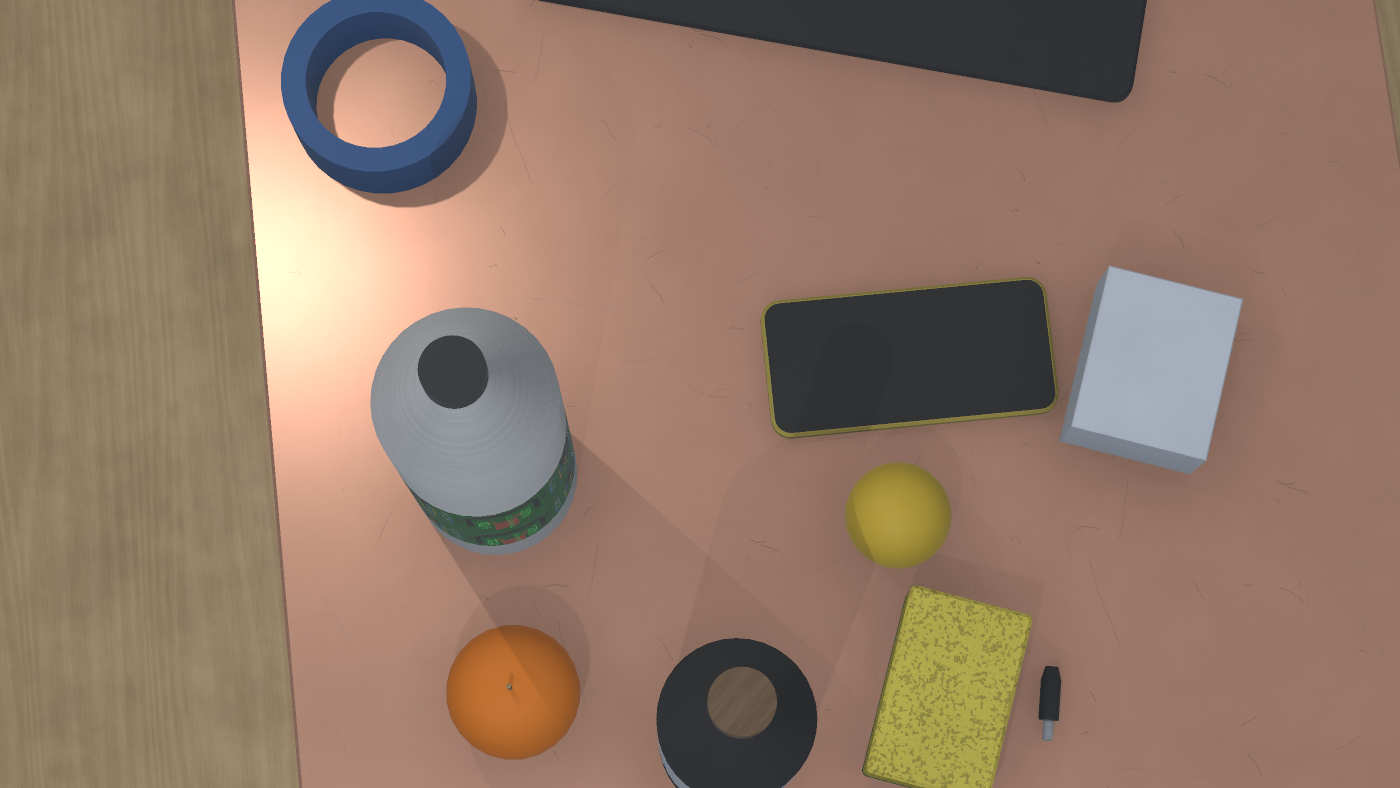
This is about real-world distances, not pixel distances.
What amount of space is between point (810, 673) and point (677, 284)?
0.23 metres

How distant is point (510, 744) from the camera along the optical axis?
1476 millimetres

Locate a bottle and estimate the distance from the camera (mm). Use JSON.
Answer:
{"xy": [735, 717], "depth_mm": 1232}

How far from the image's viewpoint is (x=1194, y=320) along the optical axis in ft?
4.99

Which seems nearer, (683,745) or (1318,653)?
(683,745)

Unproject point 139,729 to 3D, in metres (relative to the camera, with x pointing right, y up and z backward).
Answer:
(-0.425, -0.254, -2.165)

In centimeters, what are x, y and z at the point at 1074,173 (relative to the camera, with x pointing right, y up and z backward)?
(20.8, 12.2, -158.6)

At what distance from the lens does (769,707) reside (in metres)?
1.23

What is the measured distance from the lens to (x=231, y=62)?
2258 mm

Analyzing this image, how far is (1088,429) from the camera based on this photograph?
1.51 meters

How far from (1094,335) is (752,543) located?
8.47 inches

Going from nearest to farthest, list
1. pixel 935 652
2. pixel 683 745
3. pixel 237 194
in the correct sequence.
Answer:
pixel 683 745 → pixel 935 652 → pixel 237 194

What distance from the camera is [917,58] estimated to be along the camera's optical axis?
1585 mm

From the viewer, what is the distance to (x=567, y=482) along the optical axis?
148.1 cm

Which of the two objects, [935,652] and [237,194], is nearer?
[935,652]

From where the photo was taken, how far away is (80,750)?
216.2 centimetres

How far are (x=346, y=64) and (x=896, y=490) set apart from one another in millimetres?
393

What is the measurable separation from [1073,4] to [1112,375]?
0.22 metres
